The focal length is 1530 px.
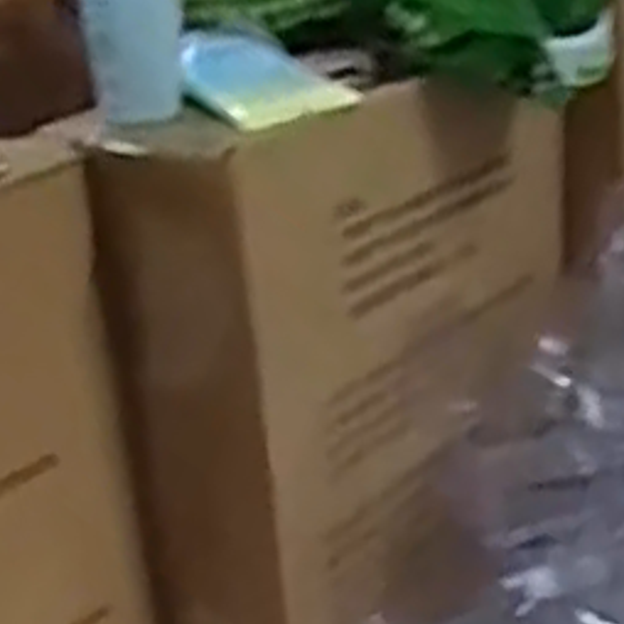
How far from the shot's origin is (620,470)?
29.22 inches

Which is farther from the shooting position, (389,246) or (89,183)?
(389,246)

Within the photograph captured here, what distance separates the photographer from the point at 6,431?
0.606 metres

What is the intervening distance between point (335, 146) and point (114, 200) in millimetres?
93

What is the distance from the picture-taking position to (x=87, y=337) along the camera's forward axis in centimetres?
63.8

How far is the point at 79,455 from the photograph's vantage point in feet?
2.089

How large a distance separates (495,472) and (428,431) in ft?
0.154

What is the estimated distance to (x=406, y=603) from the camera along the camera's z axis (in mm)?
744

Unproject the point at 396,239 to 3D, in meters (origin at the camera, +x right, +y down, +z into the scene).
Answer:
(0.038, -0.032, 0.698)

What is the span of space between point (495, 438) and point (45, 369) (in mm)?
262

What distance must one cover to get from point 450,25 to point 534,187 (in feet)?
0.451

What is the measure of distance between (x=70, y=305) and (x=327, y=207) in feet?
0.374

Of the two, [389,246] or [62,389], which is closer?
[62,389]

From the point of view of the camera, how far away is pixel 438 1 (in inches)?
26.62

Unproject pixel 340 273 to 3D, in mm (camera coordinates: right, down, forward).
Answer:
(12, -16, 661)

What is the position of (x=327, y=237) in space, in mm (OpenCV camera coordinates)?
(7, -31, 649)

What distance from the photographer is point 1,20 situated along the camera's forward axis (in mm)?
807

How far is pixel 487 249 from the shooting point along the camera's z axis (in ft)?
2.512

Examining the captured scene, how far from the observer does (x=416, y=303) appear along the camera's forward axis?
2.348ft

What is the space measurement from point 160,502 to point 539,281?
0.812 feet
